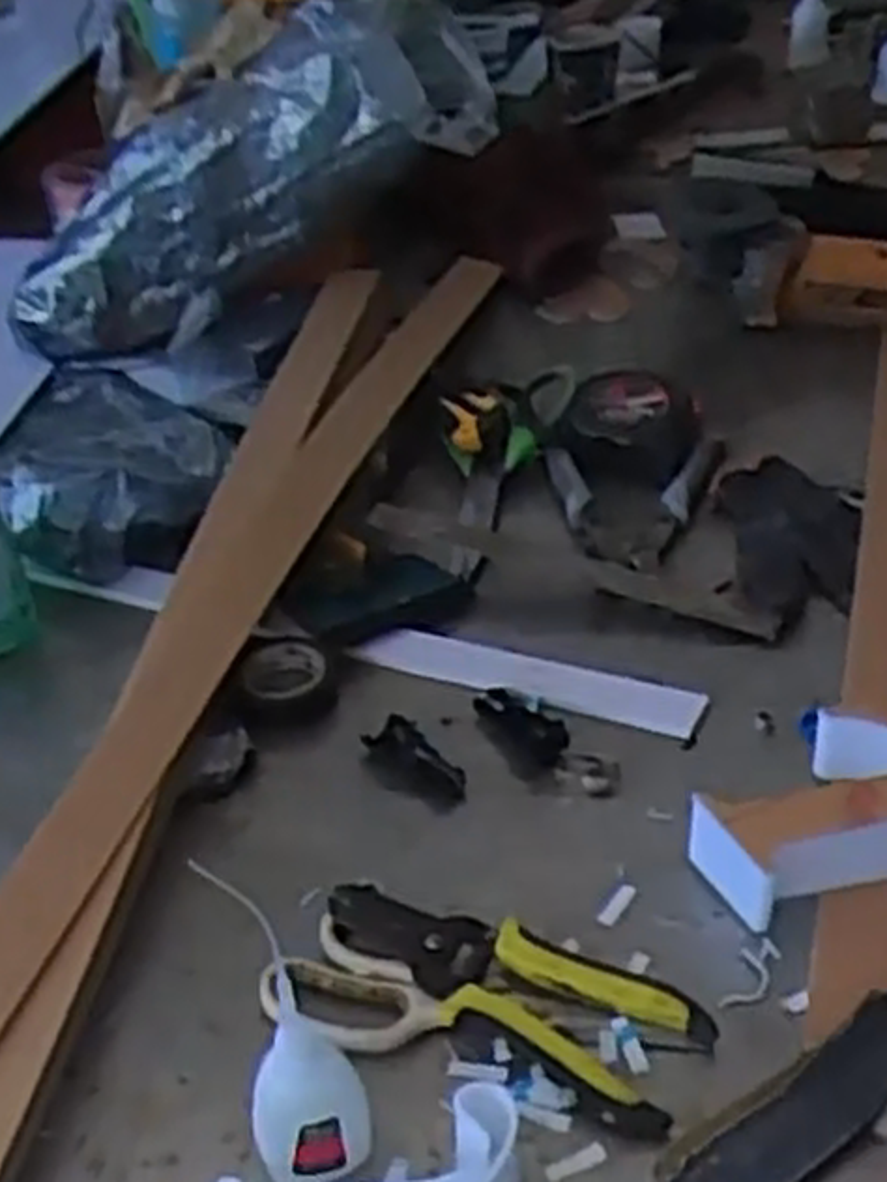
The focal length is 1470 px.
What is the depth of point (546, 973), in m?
0.629
